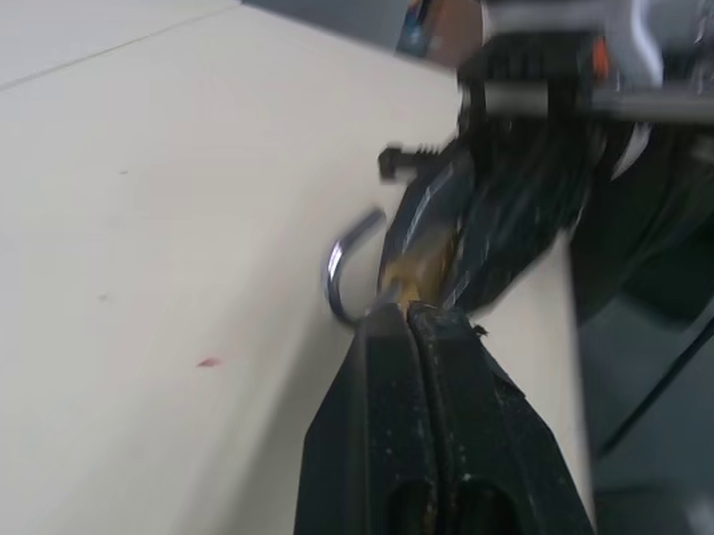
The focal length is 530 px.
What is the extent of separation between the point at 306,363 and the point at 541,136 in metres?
0.126

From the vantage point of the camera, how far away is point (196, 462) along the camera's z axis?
173 mm

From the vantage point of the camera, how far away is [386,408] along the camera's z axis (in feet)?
0.209

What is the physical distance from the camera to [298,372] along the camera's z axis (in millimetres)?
210

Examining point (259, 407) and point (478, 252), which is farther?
point (259, 407)

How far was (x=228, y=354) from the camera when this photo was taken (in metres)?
0.209

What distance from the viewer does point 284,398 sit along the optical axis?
0.654 feet

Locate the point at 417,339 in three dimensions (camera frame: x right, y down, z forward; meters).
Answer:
(0.009, 0.011, 0.077)

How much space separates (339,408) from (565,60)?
108 mm

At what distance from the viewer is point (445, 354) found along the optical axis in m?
0.072

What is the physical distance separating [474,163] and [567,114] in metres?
0.029

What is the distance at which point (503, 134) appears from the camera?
13.8cm

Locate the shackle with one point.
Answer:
[343,272]

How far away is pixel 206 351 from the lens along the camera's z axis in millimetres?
207

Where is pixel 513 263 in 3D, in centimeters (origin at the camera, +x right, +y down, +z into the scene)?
(3.8, -0.1, 12.9)

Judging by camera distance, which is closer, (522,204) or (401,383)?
(401,383)

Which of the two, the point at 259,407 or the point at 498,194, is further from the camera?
the point at 259,407

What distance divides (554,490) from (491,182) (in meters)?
0.087
